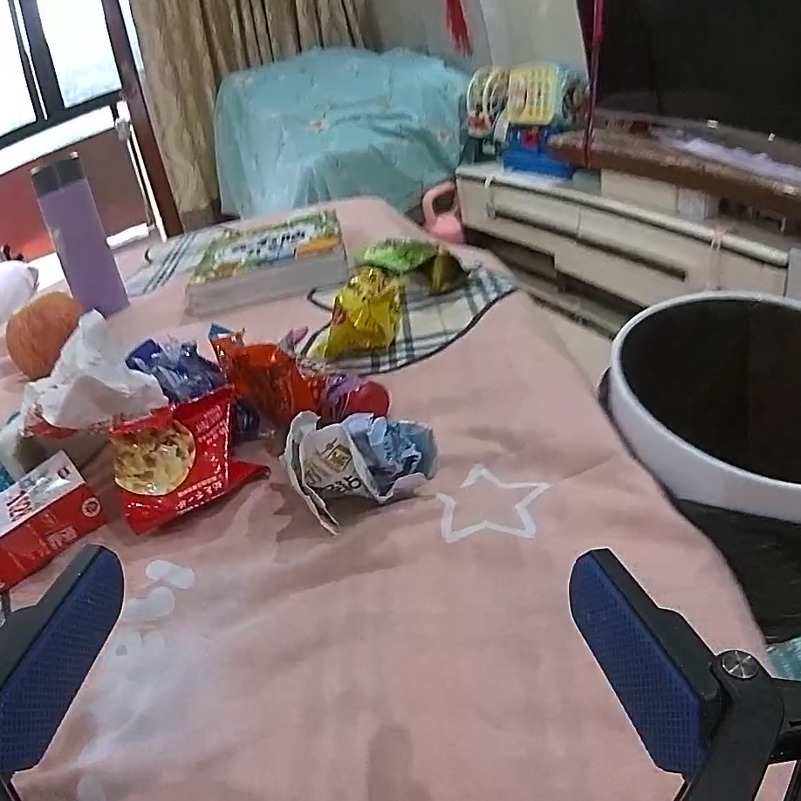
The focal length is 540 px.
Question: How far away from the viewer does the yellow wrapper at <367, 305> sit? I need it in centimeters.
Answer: about 35.2 cm

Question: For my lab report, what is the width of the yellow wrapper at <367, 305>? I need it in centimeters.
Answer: about 4.7 cm

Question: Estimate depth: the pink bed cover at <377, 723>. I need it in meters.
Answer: about 0.163 m

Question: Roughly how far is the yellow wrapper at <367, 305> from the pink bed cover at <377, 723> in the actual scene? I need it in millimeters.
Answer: about 257 mm

